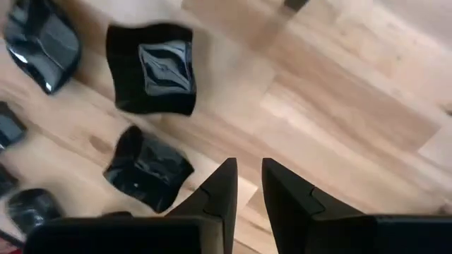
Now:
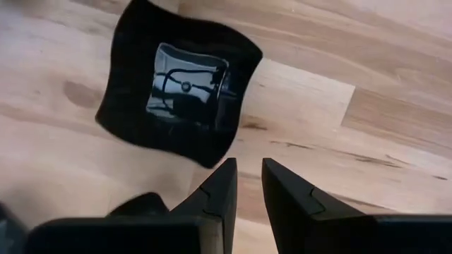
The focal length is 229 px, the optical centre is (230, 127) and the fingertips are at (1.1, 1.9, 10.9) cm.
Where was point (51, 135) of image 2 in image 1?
[80, 160]
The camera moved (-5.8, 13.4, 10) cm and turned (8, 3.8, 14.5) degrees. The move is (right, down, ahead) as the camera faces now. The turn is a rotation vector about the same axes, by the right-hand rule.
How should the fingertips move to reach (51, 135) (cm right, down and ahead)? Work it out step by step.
In image 1: (80, 160)
Lens distortion: small
With the camera's turn undone = (80, 160) rotated by (-8, -3.8, -14.5) degrees = (69, 238)
Parallax in y = 238 - 135 = 103 px
Pixels from centre = 238 - 127 = 111 px
Depth = (focal length × move down - pixels from centre × move ahead) / parallax = (229 × 13.4 - 111 × 10) / 103 = (3068.6 - 1110) / 103 = 1958.6 / 103 = 19.0 cm
Right of the camera ≈ -15.1 cm
Down from the camera ≈ 0.7 cm
Offset = (right, down, depth) - fingertips = (-15.1, 0.7, 19.0) - (1.1, 1.9, 10.9) = (-16.2, -1.2, 8.1) cm
Is that point where the fingertips would close? no
